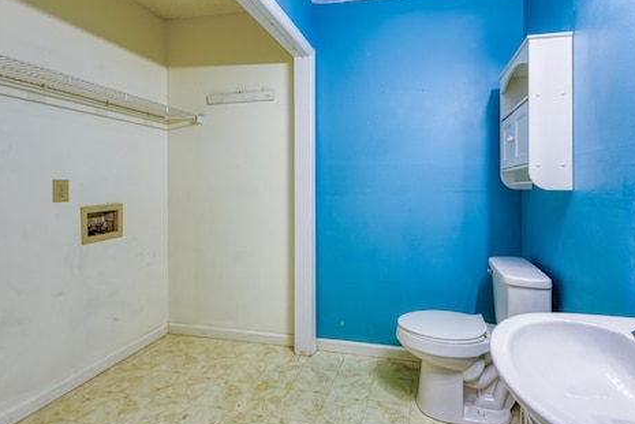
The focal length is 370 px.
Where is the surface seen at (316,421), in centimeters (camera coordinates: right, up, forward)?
(-1, -100, 184)

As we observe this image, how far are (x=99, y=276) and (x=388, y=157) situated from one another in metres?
1.94

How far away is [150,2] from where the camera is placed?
236 centimetres

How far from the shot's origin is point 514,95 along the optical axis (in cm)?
198

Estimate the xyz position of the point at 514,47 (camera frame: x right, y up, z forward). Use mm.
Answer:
(1167, 987, 2182)

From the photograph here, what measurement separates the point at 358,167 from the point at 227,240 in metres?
1.09

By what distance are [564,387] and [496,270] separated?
3.17 feet

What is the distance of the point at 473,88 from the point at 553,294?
124cm

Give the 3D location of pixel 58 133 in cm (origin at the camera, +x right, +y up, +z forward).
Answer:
(-138, 42, 187)

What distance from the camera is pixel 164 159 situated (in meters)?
2.71

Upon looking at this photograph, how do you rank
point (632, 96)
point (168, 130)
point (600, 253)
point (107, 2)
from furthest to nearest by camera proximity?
1. point (168, 130)
2. point (107, 2)
3. point (600, 253)
4. point (632, 96)

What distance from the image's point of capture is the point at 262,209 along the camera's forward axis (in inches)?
103

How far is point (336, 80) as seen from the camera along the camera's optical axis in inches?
95.9

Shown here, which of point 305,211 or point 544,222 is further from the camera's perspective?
point 305,211

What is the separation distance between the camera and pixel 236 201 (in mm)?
2654

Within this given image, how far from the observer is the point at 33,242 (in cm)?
179

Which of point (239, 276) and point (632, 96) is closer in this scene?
point (632, 96)

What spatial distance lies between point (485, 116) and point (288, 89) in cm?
128

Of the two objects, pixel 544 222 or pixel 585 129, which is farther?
pixel 544 222

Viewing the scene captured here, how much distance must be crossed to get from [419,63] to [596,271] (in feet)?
4.97

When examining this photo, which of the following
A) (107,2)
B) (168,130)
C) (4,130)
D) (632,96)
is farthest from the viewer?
(168,130)

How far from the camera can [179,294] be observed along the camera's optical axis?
9.18ft

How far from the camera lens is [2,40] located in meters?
1.58
